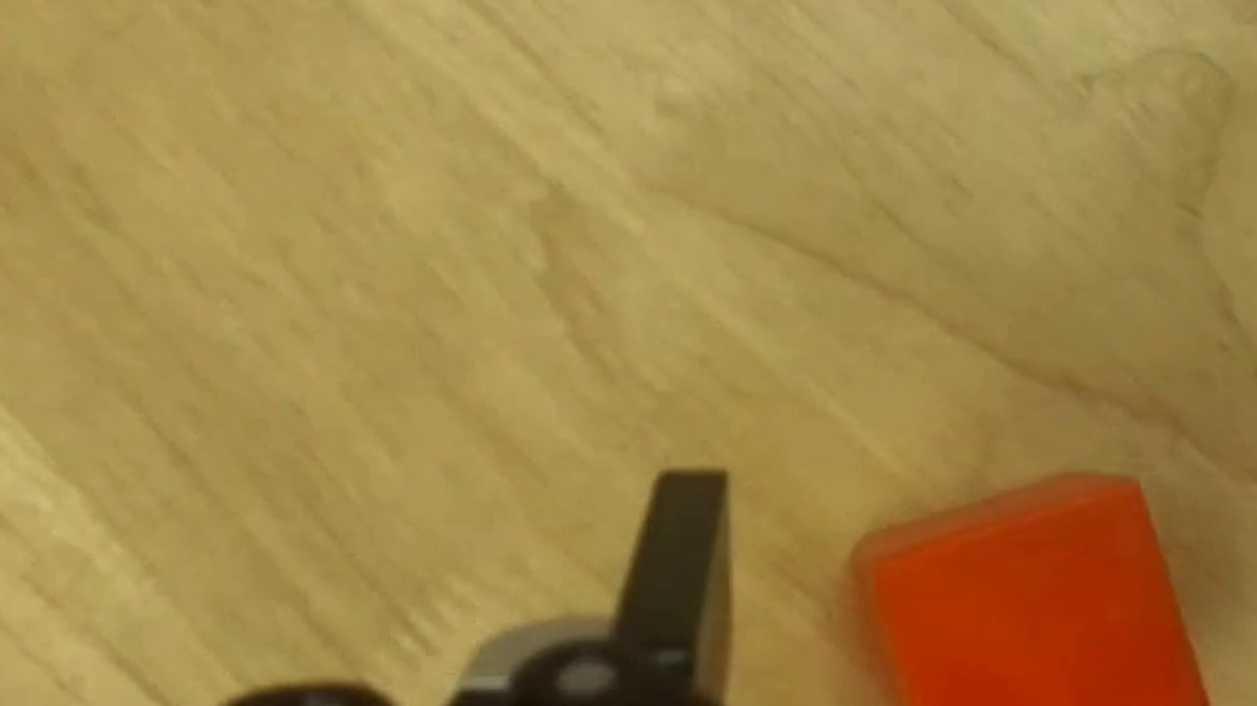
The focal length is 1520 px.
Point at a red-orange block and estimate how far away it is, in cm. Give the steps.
Position in the image: (1021, 586)
Edges: (902, 687), (1174, 597)
Span in the image = sqrt((1174 - 902)^2 + (687 - 597)^2) = 287 px
Actual span: about 3.3 cm
Depth = focal length * actual span / span in the image = 1520 * 3.3 / 287 = 17.5 cm
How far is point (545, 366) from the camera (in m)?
0.198
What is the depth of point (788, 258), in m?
0.201
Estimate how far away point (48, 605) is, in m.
0.192
